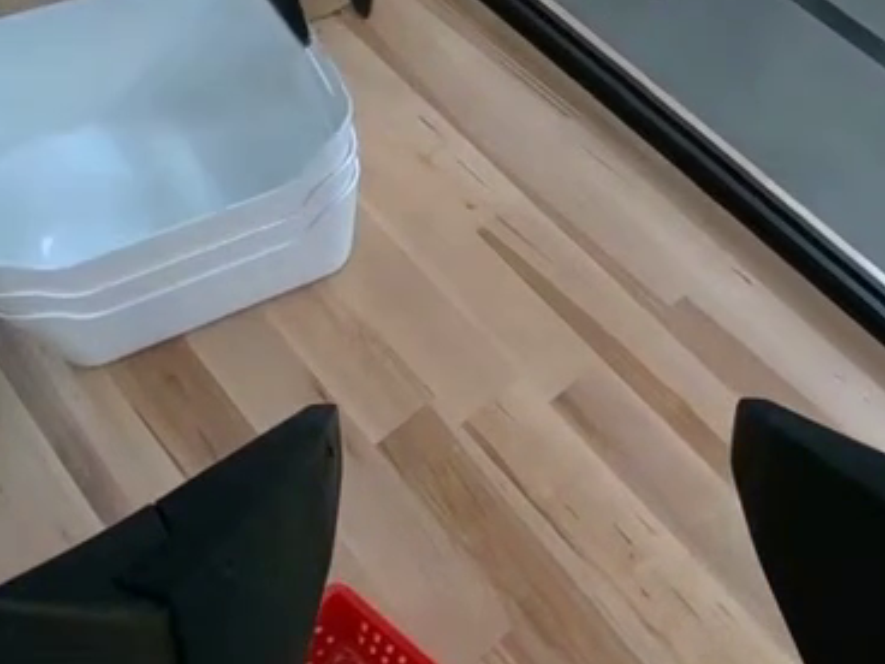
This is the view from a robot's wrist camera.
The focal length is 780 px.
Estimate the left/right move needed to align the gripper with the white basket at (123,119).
21.9cm to the left
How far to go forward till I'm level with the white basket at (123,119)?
37.3cm
